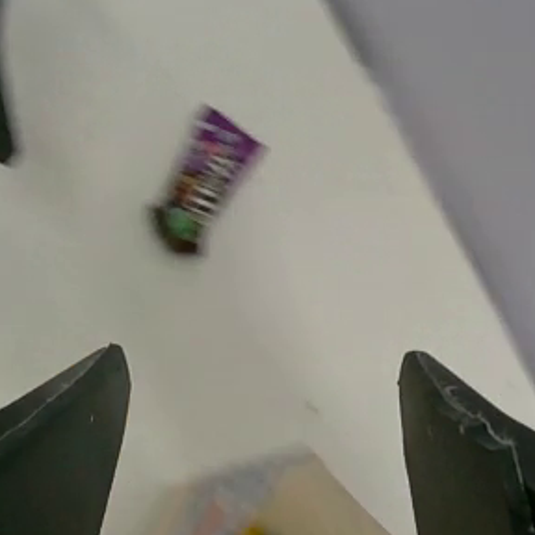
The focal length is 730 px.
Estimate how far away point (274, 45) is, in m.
0.725
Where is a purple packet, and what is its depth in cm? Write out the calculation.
Location: (205, 177)
Endpoints: (174, 168), (225, 200)
Size in the image = sqrt((225 - 174)**2 + (200 - 168)**2) = 60 px
Actual size ~ 5.2 cm
Distance = focal length * actual size / size in the image = 730 * 5.2 / 60 = 63.3 cm
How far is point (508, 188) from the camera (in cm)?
64.2
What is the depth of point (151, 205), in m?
0.617
